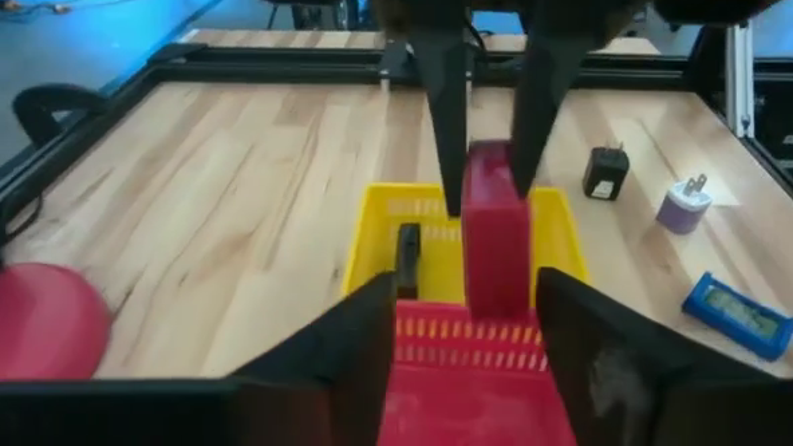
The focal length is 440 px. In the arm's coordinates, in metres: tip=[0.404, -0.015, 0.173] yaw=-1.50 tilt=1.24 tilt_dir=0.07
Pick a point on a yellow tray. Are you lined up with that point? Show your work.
Yellow tray: at (399, 204)
Going straight down, the gripper lands at: (471, 284)
Offset right in the picture ≈ -0.035 m
Offset up in the picture ≈ 0.193 m
Picture right, in the arm's axes = (cos(yaw), sin(yaw)) = (cos(-1.50), sin(-1.50)) = (0.071, -0.997)
Picture up, in the arm's axes = (-sin(yaw), cos(yaw)) = (0.997, 0.071)
Move = offset right · picture right + offset up · picture up = -0.035 · (0.071, -0.997) + 0.193 · (0.997, 0.071) = (0.190, 0.049) m
Target = tip + move = (0.404, -0.015) + (0.190, 0.049) = (0.594, 0.034) m
Length of the move = √(0.190² + 0.049²) = 0.196 m
Lined up (within 0.02 m)? 0.196 ≥ 0.02, so no
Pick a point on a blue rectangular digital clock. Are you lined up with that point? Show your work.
Blue rectangular digital clock: at (745, 320)
Going straight down, the gripper lands at: (471, 284)
Offset right in the picture ≈ 0.207 m
Offset up in the picture ≈ 0.112 m, ignoring height (the point only appears below the landing spot because of the viewpoint)
Picture right, in the arm's axes = (cos(yaw), sin(yaw)) = (cos(-1.50), sin(-1.50)) = (0.071, -0.997)
Picture up, in the arm's axes = (-sin(yaw), cos(yaw)) = (0.997, 0.071)
Move = offset right · picture right + offset up · picture up = 0.207 · (0.071, -0.997) + 0.112 · (0.997, 0.071) = (0.126, -0.198) m
Target = tip + move = (0.404, -0.015) + (0.126, -0.198) = (0.530, -0.213) m
Length of the move = √(0.126² + (-0.198)²) = 0.235 m
Lined up (within 0.02 m)? 0.235 ≥ 0.02, so no
